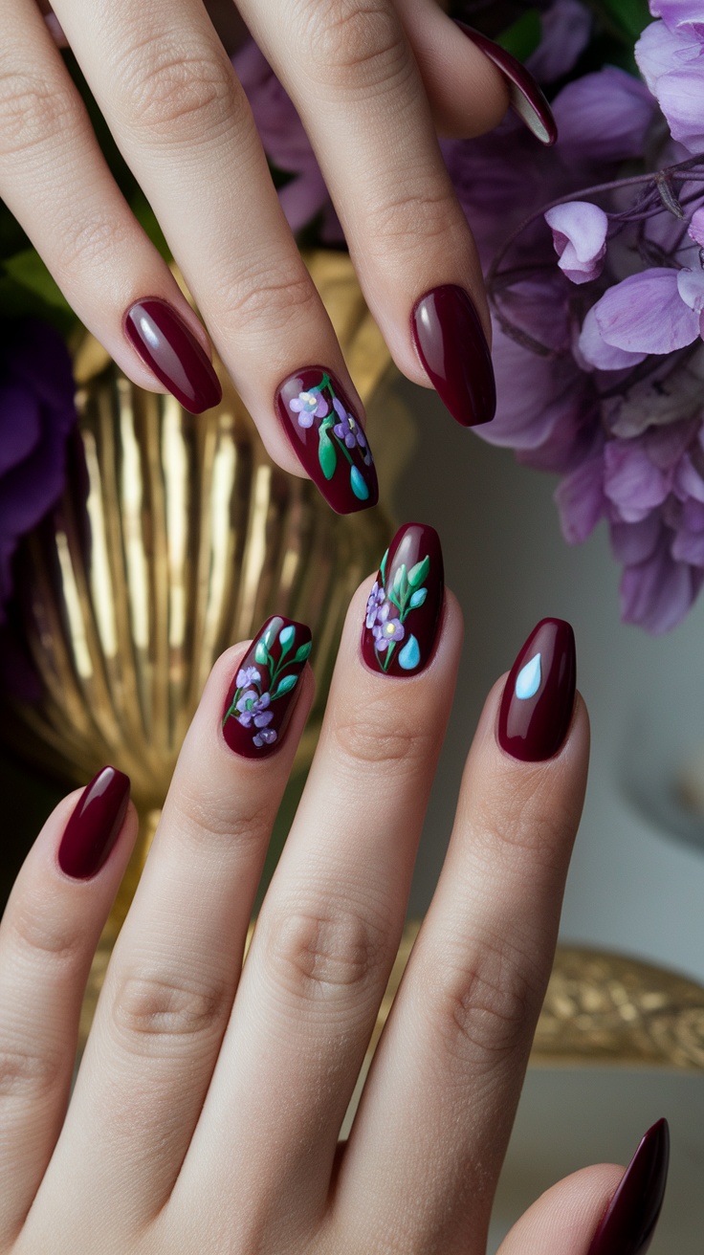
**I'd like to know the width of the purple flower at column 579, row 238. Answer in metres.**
0.008 metres.

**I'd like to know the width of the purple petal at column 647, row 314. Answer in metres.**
0.013 metres.

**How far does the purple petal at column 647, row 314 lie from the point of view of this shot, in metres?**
0.268 metres.

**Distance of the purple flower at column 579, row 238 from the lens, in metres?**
0.262 metres.

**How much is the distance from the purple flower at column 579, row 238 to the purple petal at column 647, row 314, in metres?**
0.017 metres.

